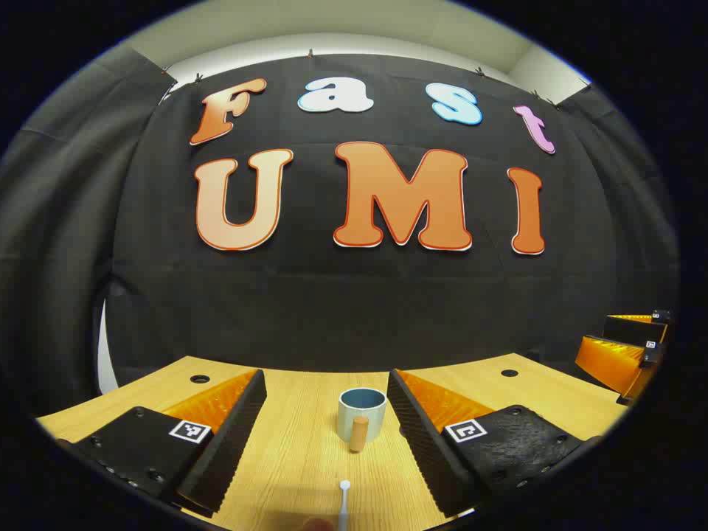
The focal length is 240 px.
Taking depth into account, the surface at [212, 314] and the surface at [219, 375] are 0.194 m apart.
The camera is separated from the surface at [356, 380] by 0.547 m.
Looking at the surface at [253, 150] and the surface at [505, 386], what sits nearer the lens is the surface at [505, 386].
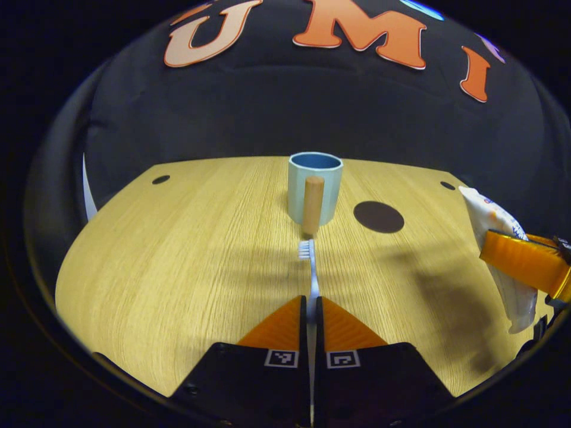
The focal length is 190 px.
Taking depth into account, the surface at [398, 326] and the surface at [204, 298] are 0.219 m apart.
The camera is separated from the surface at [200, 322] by 0.157 m.
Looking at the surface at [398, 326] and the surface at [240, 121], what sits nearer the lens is the surface at [398, 326].
